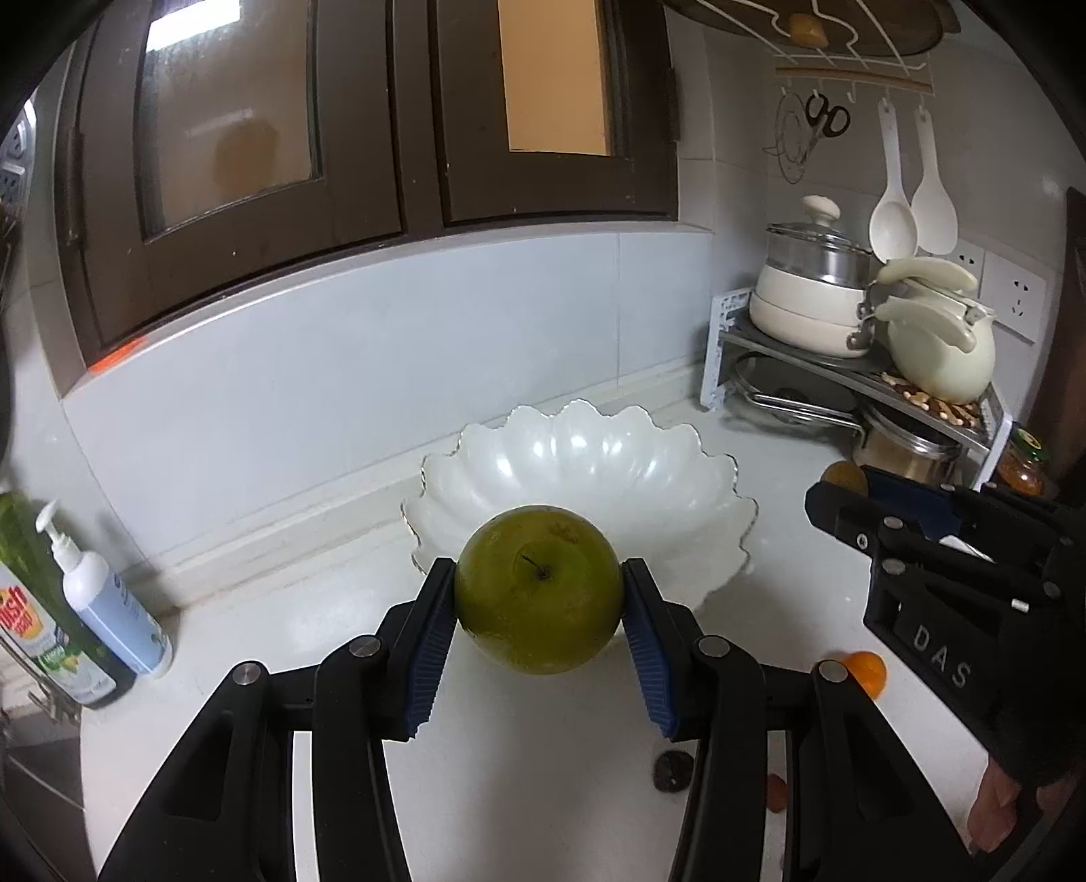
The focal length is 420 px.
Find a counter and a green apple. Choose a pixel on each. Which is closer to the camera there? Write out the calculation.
Counter: at (272, 645), depth ≈ 28.3 cm
Green apple: at (540, 587), depth ≈ 9.6 cm
Depths: 9.6 < 28.3
Closer: green apple
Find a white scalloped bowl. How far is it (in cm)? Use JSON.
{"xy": [577, 469], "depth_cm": 43.8}
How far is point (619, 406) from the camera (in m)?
0.52
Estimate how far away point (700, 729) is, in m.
0.06
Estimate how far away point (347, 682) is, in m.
0.06
